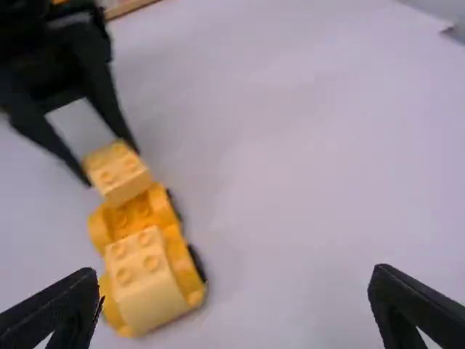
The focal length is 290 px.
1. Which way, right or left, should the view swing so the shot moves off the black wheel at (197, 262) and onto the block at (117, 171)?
Left
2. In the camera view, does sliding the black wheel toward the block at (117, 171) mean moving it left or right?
Left
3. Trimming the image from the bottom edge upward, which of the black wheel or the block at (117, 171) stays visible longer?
The block
